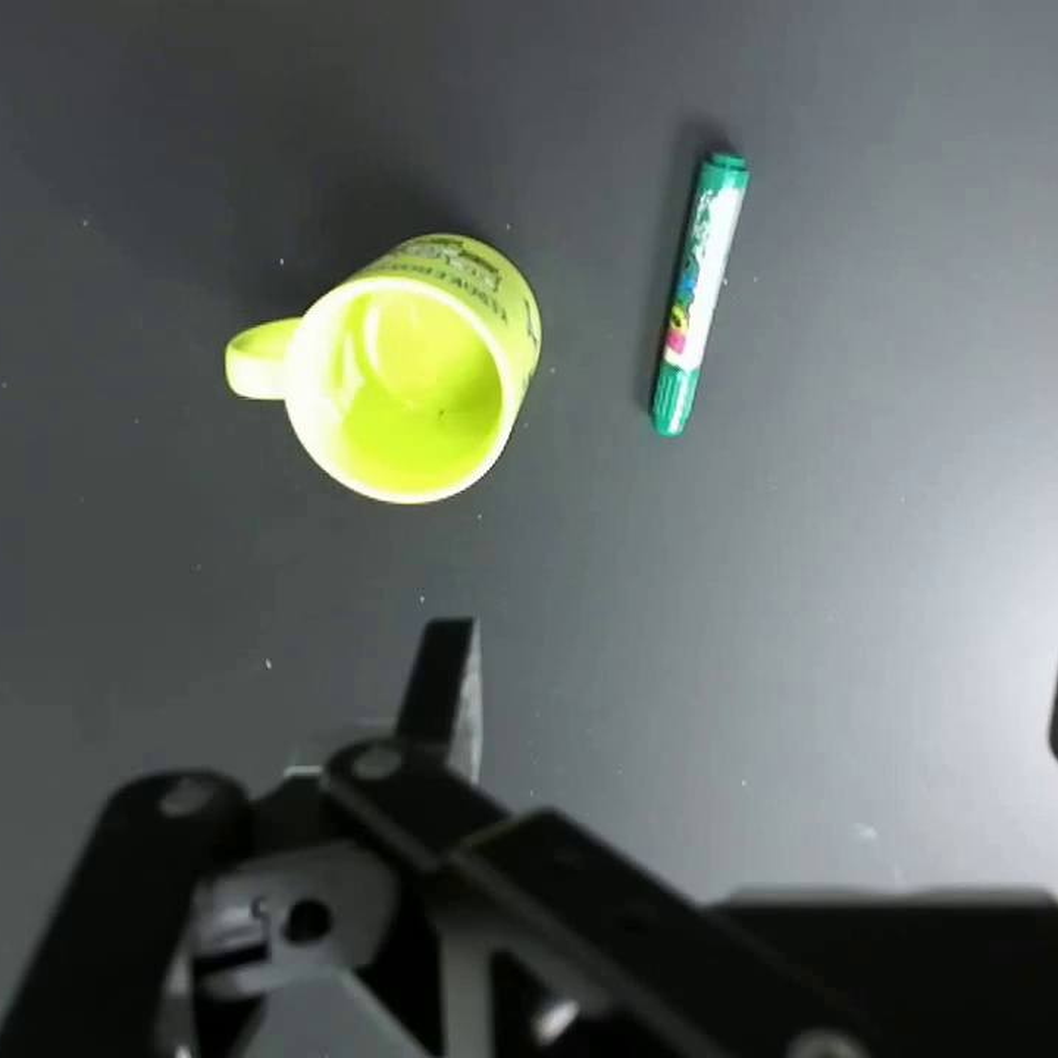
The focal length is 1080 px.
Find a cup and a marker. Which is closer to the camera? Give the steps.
Cup: pixel (398, 365), depth ≈ 48.6 cm
Marker: pixel (725, 171), depth ≈ 42.5 cm
Compare the depths: 42.5 < 48.6
Closer: marker
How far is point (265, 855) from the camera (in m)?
0.109
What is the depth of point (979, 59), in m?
0.416
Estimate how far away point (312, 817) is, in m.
0.113
